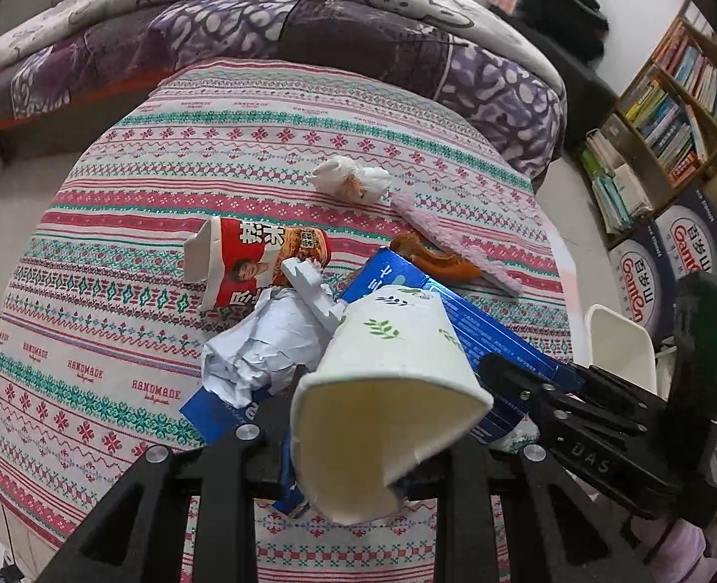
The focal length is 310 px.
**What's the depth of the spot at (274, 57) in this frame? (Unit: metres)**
Its depth is about 0.364 m.

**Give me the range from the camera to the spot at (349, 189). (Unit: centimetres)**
Close to 24.9 cm.

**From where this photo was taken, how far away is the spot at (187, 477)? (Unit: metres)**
It's 0.060 m away.

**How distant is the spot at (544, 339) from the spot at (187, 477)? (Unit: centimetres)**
~31.0 cm

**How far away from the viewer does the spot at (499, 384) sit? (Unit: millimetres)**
Depth: 154 mm.

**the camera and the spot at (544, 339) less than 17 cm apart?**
no

